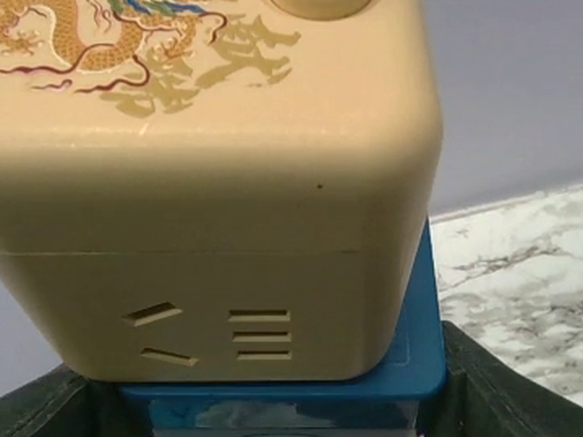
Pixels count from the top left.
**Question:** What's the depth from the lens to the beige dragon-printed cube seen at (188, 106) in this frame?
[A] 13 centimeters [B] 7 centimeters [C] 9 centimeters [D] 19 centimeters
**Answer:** [B] 7 centimeters

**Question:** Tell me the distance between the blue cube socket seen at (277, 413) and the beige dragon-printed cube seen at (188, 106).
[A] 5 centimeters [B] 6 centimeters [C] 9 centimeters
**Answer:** [B] 6 centimeters

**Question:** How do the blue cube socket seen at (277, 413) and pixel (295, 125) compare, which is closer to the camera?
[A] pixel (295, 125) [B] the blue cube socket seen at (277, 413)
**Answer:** [A] pixel (295, 125)

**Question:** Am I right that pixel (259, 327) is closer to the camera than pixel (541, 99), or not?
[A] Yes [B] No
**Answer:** [A] Yes

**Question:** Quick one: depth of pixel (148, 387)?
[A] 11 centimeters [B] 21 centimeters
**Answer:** [A] 11 centimeters

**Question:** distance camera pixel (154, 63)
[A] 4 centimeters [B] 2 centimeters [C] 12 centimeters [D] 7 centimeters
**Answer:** [D] 7 centimeters

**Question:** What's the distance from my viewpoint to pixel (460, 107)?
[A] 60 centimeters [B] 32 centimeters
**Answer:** [A] 60 centimeters

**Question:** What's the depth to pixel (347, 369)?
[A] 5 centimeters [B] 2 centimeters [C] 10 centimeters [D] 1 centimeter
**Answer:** [C] 10 centimeters

